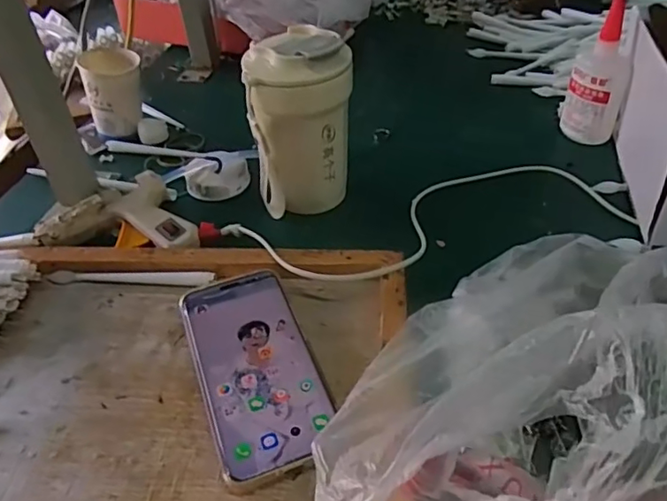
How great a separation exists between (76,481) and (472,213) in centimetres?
38.1

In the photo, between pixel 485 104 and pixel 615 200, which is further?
pixel 485 104

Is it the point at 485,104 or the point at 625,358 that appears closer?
the point at 625,358

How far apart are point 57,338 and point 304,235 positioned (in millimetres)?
225

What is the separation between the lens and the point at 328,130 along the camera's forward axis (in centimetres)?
48.4

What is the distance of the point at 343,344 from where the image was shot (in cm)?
41.8

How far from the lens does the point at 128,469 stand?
35.4cm

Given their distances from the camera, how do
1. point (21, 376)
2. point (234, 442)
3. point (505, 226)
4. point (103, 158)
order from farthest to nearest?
point (103, 158) > point (505, 226) > point (21, 376) > point (234, 442)

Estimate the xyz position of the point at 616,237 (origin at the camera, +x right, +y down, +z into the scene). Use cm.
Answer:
(24.4, -1.1, 49.1)

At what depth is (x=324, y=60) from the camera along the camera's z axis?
44.5 centimetres

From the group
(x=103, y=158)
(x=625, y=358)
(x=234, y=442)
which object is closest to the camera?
(x=625, y=358)

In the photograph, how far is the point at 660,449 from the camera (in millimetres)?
208

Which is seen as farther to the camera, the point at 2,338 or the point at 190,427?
the point at 2,338

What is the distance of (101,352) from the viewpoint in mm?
422

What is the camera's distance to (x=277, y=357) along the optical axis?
39.3 cm

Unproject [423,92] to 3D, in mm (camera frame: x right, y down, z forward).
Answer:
(115, -202, 728)

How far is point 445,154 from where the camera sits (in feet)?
2.00

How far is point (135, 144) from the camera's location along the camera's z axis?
65.2 centimetres

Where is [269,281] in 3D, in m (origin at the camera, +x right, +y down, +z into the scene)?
(-0.050, 0.024, 0.447)

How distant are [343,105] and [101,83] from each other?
298mm

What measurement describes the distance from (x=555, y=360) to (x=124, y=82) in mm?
555

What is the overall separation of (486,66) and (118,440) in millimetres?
629

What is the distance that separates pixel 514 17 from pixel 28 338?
76.2cm
